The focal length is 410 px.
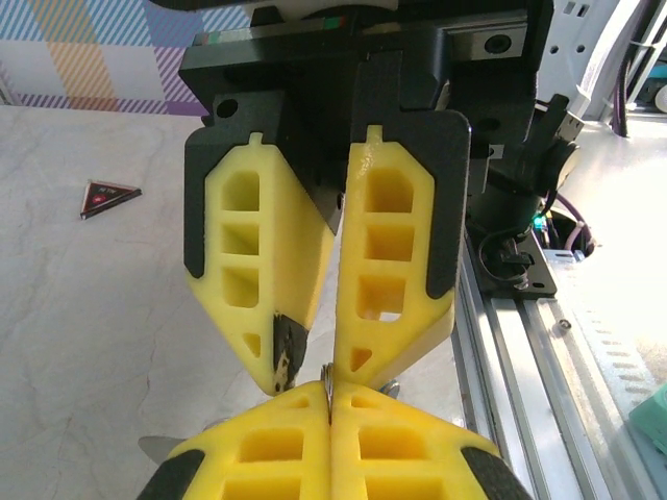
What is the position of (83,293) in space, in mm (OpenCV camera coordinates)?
(-220, 38, 367)

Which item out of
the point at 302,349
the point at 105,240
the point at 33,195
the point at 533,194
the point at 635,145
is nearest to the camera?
the point at 302,349

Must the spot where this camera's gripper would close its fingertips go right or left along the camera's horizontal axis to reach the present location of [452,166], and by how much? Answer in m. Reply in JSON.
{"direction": "right", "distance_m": 0.025}

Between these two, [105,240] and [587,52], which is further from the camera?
[105,240]

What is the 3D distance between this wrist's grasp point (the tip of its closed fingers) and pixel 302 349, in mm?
26

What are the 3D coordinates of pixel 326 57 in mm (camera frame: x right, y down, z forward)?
(0, -47, 98)

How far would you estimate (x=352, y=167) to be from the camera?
0.302 ft

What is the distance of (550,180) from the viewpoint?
0.338 meters

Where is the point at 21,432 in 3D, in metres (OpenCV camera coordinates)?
(-0.209, 0.124, 0.276)

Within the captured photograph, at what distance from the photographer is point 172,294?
0.369 metres

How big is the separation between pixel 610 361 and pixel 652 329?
66 millimetres

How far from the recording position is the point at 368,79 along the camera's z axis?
0.094 m

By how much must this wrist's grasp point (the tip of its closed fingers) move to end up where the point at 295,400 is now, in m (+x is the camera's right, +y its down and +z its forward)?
(-0.007, -0.006, -0.012)

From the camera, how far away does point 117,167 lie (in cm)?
52.1

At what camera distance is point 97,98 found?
2.331 feet

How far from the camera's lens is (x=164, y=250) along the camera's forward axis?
0.411 metres

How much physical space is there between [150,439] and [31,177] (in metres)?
0.394

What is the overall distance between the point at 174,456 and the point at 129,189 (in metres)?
0.471

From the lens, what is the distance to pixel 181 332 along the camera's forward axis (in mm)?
340

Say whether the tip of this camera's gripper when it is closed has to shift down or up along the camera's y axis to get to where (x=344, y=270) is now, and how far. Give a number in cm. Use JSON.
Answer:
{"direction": "up", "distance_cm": 3.1}

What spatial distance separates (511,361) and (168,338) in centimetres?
27.9

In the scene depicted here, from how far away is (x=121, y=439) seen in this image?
0.275m

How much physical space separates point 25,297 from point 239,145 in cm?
36.5

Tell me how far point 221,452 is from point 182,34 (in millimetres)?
710

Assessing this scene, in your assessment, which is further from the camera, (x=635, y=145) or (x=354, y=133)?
(x=635, y=145)

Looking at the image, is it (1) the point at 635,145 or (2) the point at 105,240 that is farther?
(1) the point at 635,145

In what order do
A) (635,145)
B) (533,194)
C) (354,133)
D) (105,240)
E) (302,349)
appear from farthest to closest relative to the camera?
(635,145) > (105,240) > (533,194) > (302,349) > (354,133)
